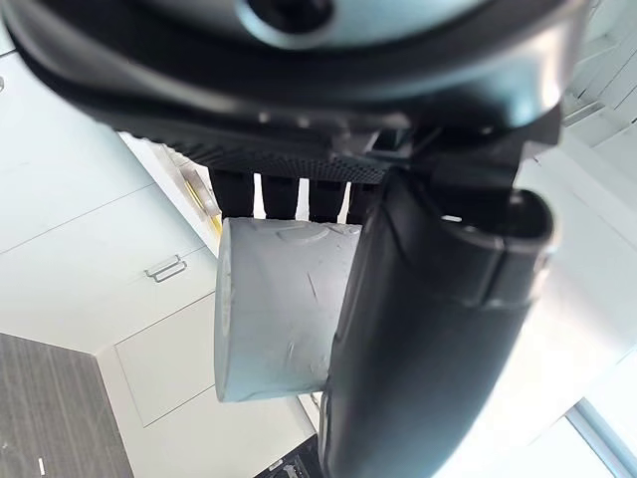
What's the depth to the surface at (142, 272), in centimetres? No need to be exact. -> That's 119 centimetres.
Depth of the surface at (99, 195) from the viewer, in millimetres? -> 863 millimetres or so.
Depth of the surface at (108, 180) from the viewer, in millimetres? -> It's about 845 millimetres away.
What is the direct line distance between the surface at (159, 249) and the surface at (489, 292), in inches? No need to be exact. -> About 51 inches.
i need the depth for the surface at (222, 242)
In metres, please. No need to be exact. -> It's roughly 0.12 metres from the lens.
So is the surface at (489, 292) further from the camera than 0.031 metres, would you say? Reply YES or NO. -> YES
